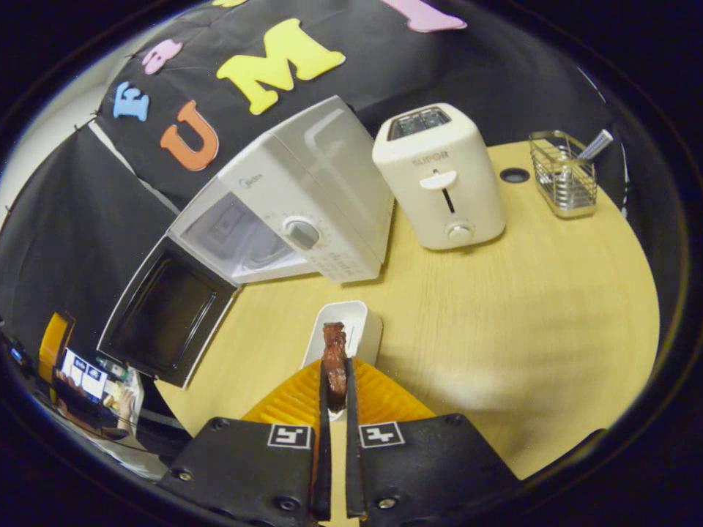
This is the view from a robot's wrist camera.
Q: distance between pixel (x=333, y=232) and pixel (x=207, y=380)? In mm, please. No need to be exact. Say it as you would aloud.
Four hundred forty-five millimetres
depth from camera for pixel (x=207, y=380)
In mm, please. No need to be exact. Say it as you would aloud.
Three hundred seventy-three millimetres
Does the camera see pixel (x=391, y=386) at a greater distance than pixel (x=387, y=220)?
No
